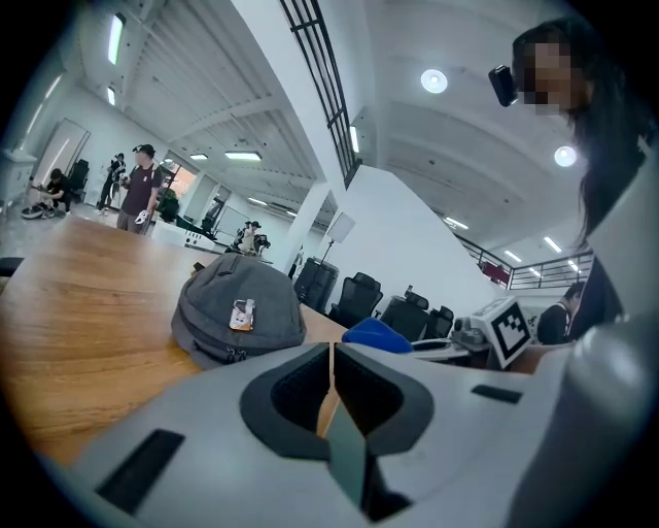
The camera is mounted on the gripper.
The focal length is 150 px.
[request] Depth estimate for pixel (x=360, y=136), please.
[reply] 385.4cm
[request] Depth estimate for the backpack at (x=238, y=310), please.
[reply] 27.4cm
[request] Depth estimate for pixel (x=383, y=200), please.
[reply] 319.3cm
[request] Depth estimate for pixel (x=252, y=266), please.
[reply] 40.9cm
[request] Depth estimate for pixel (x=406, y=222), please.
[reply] 302.3cm
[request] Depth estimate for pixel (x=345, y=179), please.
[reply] 349.1cm
